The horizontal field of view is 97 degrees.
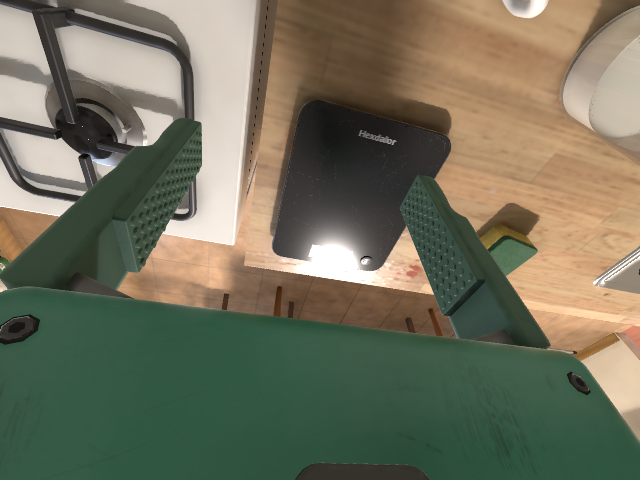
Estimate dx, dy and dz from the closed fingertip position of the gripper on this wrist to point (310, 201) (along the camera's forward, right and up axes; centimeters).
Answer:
(20.8, -0.8, 1.3)

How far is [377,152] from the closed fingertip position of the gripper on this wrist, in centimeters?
19.0

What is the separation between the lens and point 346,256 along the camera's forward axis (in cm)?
41.5

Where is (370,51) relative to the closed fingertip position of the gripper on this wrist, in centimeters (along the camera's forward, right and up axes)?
(12.1, 5.0, 13.9)

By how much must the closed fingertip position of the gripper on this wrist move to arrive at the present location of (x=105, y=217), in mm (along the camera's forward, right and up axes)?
(-71, -50, -29)

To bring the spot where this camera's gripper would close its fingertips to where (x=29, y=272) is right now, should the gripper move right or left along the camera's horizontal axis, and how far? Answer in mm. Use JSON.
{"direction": "left", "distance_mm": 53}

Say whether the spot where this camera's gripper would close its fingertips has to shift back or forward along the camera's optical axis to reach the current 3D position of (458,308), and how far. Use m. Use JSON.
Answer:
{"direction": "back", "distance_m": 0.038}

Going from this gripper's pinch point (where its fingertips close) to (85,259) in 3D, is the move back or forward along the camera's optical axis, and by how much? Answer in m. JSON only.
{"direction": "back", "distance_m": 0.077}

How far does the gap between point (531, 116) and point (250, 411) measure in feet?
1.277

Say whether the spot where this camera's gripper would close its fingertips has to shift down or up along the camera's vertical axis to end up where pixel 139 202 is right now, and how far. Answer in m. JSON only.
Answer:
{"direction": "down", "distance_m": 0.024}

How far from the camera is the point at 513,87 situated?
286mm

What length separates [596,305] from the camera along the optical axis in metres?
0.548

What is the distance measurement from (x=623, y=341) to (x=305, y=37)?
345.3cm

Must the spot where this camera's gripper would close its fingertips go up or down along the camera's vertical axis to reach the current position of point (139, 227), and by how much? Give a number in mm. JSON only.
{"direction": "down", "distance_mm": 31}

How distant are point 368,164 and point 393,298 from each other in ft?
6.056

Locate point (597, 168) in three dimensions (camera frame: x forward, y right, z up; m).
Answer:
(0.349, 0.341, 0.088)

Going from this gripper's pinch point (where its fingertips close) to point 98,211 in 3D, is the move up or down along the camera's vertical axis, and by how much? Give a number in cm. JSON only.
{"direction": "down", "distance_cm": 2.8}

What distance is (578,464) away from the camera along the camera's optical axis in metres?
0.044

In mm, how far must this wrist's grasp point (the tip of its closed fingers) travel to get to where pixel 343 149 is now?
178

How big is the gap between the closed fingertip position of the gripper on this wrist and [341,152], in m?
0.179
